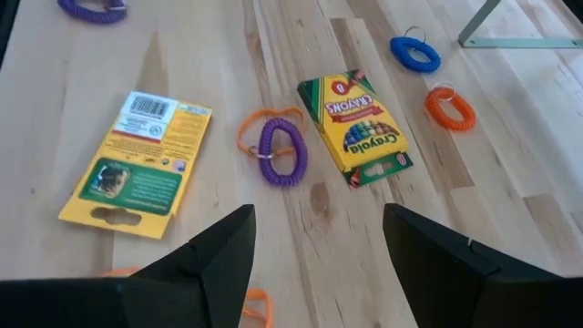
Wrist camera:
> longest dimension the yellow-and-green crayon box near (365, 140)
Around 11.2 cm, longest side.
> Between the yellow-and-green crayon box near (365, 140) and the blue coil near (404, 44), which is at greater depth?
I'd go with the blue coil.
> How wide is the orange coil near (442, 94), so I know how far to open the claw?
My estimate is 5.4 cm.
> How wide should I open the fingers to get around the purple coil near (280, 180)?
I'd put it at 4.1 cm.
